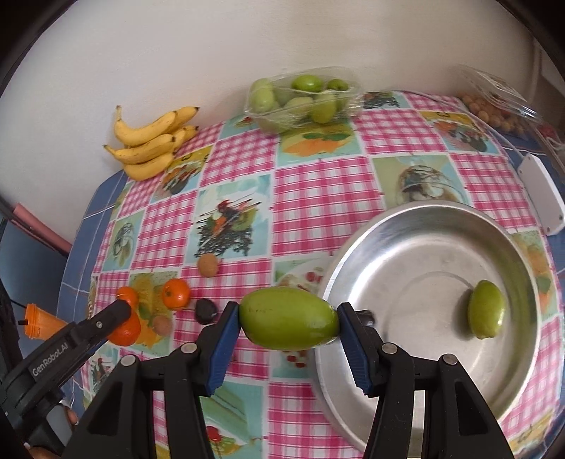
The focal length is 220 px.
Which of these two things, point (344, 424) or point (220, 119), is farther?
point (220, 119)

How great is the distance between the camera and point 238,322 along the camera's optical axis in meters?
0.115

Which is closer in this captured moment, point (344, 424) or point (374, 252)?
point (344, 424)

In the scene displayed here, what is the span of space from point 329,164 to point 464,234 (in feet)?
0.596

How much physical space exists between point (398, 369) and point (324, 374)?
9.4cm

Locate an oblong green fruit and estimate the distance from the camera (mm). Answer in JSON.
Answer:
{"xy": [290, 318], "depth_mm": 105}

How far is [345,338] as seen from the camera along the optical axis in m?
0.100

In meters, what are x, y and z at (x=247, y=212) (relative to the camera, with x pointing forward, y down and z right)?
(0.263, -0.045, -0.048)

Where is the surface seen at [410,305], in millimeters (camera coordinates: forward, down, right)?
(169, 51, 113)

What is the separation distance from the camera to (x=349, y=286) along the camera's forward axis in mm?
181

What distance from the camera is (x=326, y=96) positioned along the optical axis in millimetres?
254

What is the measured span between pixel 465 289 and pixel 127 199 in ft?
2.000

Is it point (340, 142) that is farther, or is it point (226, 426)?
point (340, 142)

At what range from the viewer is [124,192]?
0.413 metres

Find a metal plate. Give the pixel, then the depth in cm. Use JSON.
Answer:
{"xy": [417, 265], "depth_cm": 18.0}

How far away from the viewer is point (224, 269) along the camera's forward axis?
0.784ft

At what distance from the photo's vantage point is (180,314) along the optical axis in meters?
0.231

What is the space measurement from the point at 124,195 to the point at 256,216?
402 mm

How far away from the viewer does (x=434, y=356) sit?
0.468ft
